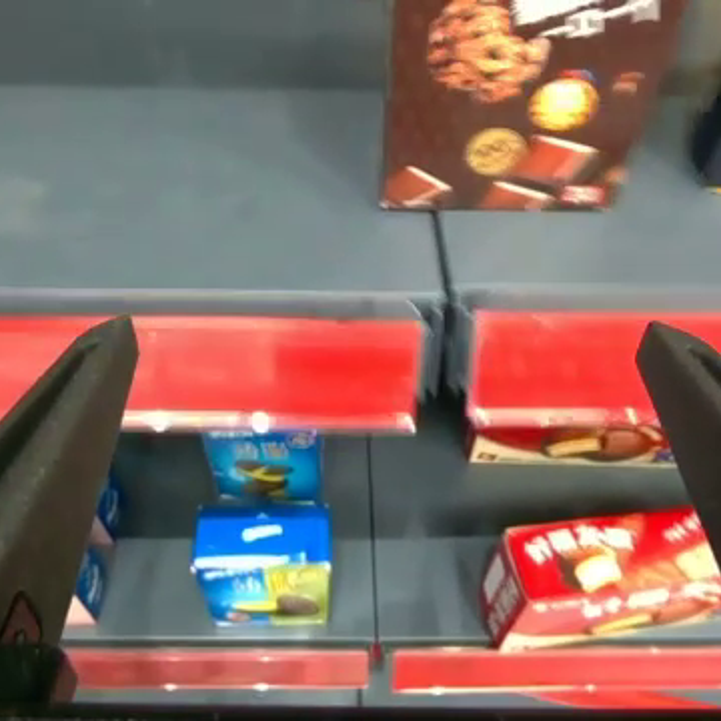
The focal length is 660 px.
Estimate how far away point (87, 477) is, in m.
0.098
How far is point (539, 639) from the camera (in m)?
0.526
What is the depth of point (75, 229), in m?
0.250
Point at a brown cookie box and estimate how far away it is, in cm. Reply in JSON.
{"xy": [521, 101], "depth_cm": 22.2}
